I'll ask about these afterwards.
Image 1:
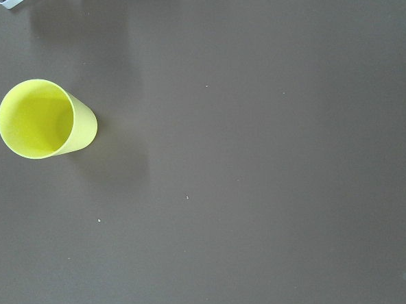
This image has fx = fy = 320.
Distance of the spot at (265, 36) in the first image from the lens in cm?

37.3 centimeters

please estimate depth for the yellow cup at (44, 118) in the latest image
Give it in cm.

36.1 centimeters

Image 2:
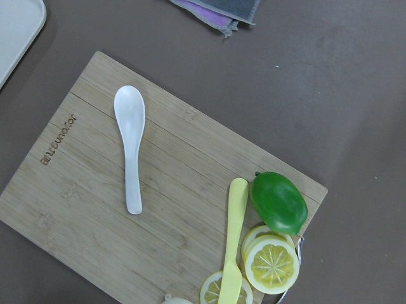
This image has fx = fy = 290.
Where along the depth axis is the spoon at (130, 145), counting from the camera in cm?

33.9 centimeters

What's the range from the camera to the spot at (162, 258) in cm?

33.9 centimeters

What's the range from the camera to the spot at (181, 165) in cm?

34.9 centimeters

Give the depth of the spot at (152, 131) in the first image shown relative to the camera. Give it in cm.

37.9 centimeters

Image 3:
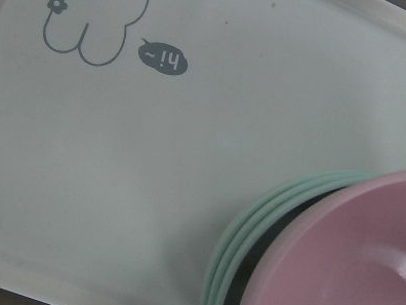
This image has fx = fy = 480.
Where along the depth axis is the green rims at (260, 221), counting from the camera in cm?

22.4 centimeters

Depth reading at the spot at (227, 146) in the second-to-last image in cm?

35.0 centimeters

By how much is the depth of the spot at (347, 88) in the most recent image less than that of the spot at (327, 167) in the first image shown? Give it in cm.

8.6 centimeters

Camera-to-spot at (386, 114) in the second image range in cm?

36.3 centimeters

